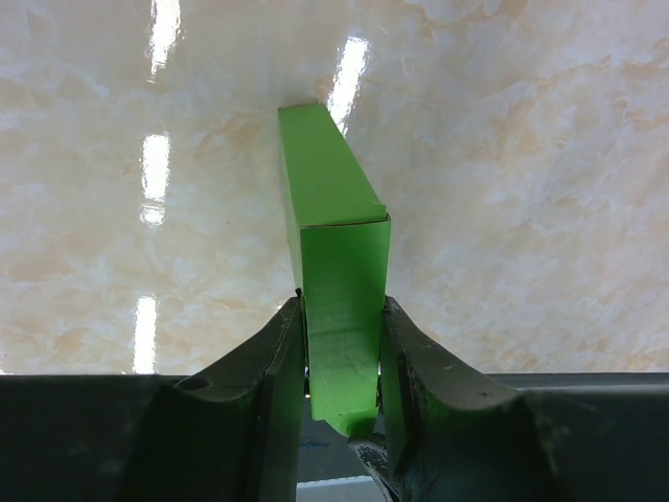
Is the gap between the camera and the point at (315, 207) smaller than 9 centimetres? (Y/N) N
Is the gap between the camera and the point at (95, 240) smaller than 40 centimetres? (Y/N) Y
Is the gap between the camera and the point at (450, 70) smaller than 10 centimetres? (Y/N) N
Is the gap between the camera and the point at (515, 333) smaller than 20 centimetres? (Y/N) N
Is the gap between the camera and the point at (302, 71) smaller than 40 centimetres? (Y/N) Y
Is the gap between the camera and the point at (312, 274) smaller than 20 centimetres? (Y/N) Y
